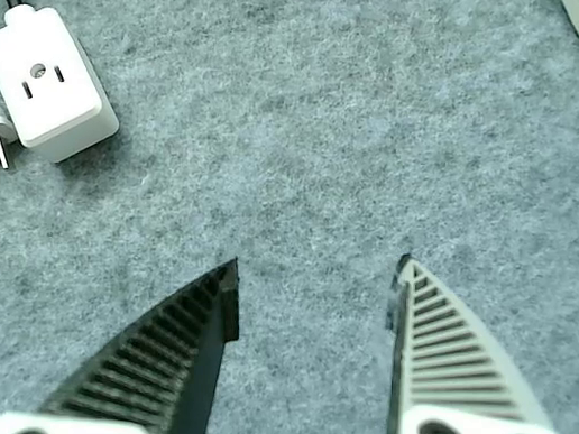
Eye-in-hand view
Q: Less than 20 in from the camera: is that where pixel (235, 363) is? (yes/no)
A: Yes
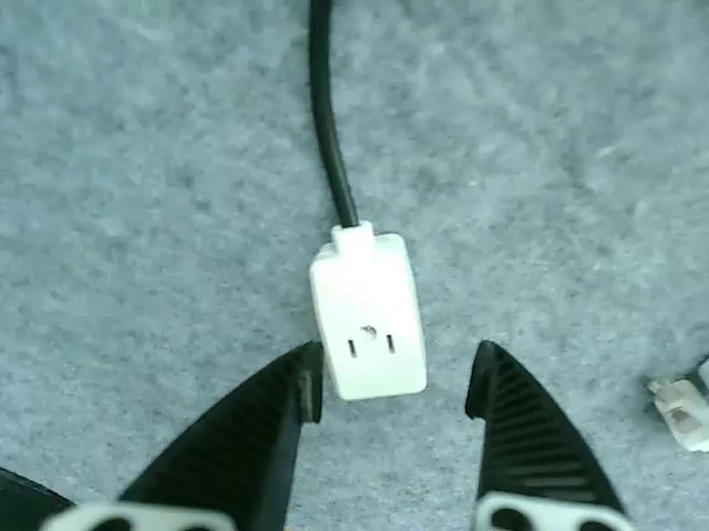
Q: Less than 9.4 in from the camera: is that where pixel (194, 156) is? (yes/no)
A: Yes
